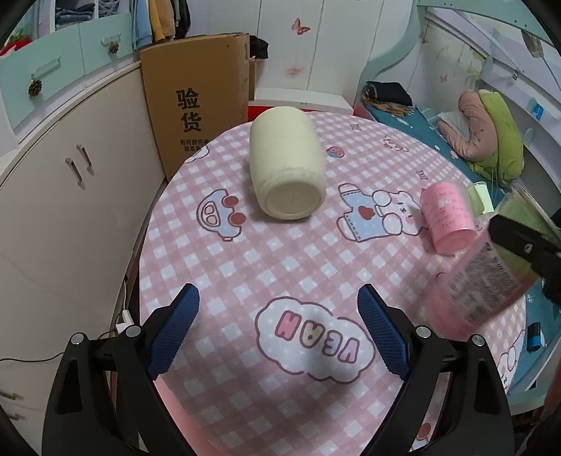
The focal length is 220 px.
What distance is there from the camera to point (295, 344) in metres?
0.15

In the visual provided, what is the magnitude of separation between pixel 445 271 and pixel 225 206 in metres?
0.25

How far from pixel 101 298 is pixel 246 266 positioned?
2.600 feet

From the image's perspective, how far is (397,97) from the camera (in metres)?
1.13

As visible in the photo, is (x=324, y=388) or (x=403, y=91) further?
(x=403, y=91)

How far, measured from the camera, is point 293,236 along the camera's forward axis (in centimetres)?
20.7

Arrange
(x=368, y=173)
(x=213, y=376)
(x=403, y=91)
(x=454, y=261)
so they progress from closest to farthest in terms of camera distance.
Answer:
1. (x=213, y=376)
2. (x=454, y=261)
3. (x=368, y=173)
4. (x=403, y=91)

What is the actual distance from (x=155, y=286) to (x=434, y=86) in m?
2.10

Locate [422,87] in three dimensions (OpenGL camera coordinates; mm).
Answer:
(1148, 1129, -1229)

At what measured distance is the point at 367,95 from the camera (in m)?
1.21

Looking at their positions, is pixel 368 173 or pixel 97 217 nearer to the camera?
pixel 368 173

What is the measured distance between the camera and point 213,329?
14.7cm

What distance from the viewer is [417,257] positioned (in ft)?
0.67

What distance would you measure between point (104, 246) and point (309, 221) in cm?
80.2

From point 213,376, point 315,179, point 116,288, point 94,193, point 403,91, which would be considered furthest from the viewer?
point 403,91

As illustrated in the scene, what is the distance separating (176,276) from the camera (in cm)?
16.9

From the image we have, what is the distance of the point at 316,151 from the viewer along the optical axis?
0.630ft

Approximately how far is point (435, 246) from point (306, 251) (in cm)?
15.0

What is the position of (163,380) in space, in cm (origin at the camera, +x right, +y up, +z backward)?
(-8.4, -11.1, -11.5)

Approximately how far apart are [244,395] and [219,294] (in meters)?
0.08

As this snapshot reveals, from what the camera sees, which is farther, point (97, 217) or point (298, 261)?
point (97, 217)

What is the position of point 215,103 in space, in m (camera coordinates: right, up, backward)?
(-0.277, 0.530, -0.805)

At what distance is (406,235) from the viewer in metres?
0.22
